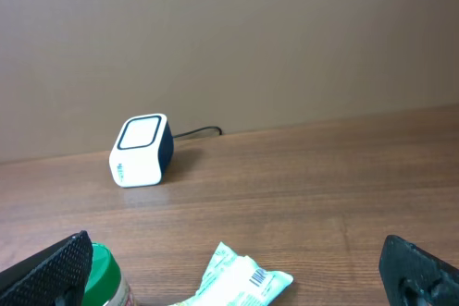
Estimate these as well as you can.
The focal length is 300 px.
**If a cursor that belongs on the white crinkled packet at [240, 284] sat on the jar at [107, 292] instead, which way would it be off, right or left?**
left

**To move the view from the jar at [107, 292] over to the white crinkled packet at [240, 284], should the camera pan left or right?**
right

